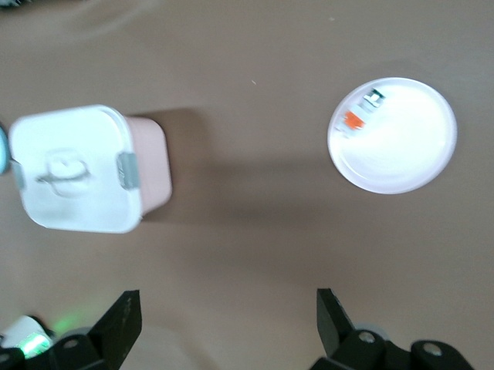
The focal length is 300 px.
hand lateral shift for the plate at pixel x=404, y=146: right by 10.5 in
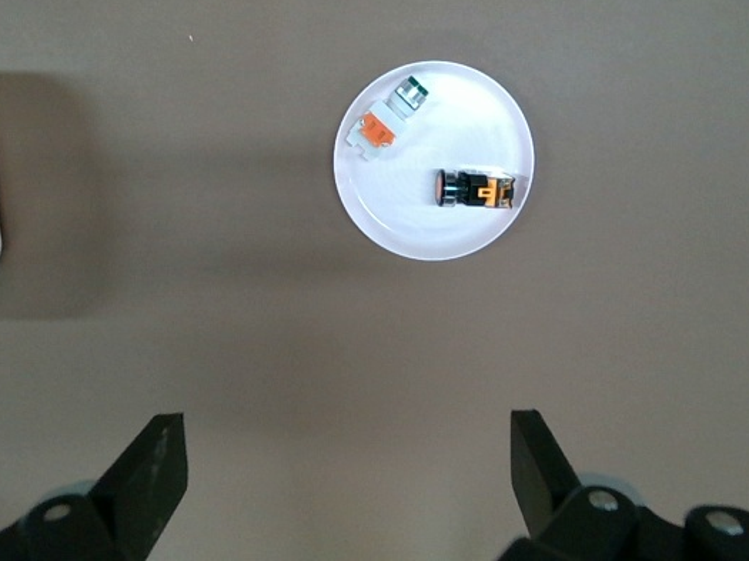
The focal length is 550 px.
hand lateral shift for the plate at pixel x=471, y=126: right by 3.8 in
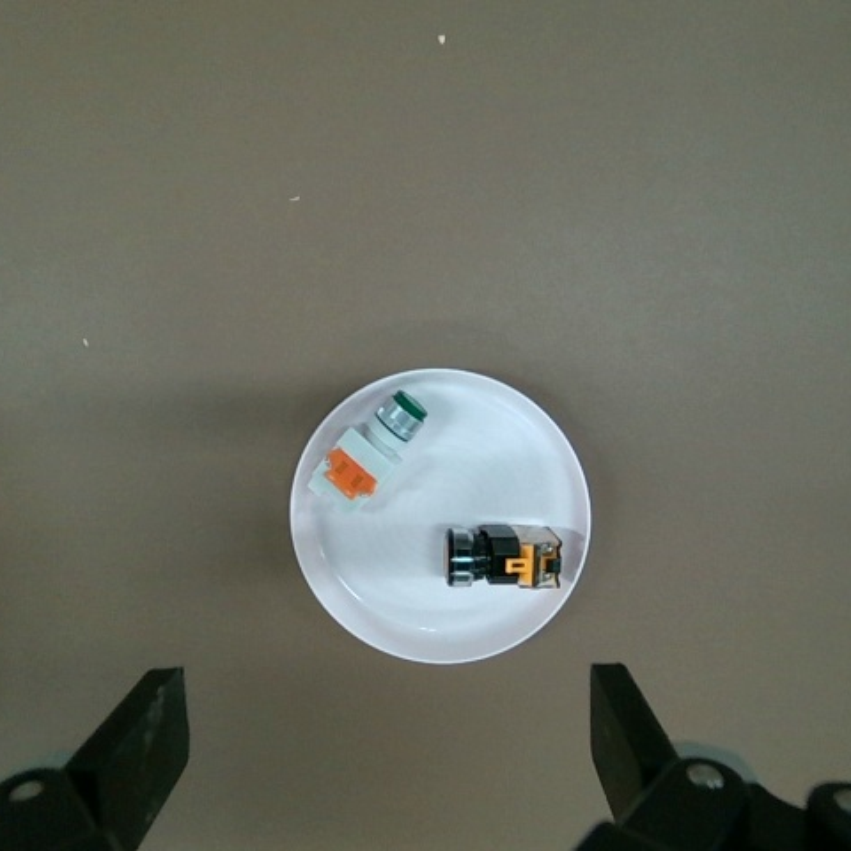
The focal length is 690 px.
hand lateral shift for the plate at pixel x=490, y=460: right by 1.9 in
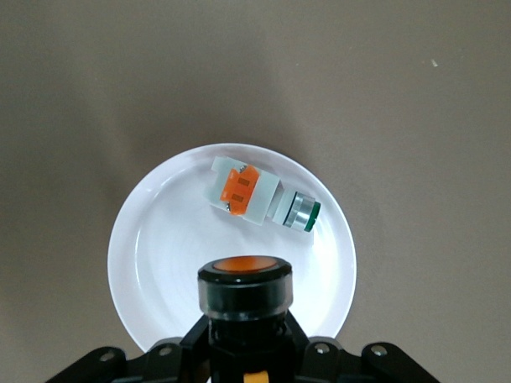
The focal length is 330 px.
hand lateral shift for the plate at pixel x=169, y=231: left by 2.7 in
